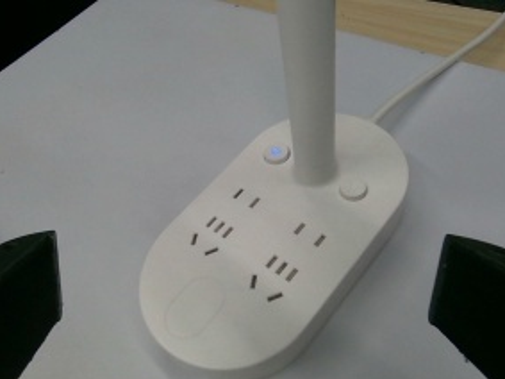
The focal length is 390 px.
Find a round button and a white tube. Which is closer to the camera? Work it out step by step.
Round button: at (277, 152), depth ≈ 23.9 cm
White tube: at (309, 143), depth ≈ 19.5 cm
Comparison: 19.5 < 23.9
Closer to the camera: white tube
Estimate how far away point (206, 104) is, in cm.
33.1
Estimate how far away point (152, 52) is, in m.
0.400
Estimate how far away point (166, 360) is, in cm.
21.9
